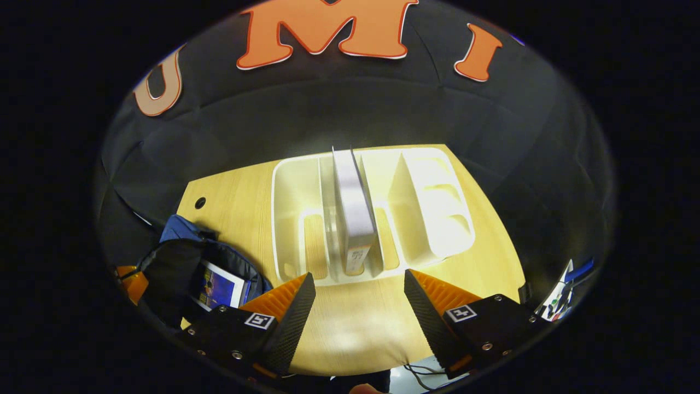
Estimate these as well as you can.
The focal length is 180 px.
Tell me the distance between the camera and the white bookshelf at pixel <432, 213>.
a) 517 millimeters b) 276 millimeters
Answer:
b
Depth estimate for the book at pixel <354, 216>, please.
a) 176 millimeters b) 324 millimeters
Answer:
a
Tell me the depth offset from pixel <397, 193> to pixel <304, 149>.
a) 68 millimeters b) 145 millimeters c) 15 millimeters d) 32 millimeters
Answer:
b
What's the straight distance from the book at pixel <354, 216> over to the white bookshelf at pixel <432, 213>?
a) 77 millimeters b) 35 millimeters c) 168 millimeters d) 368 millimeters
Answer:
c
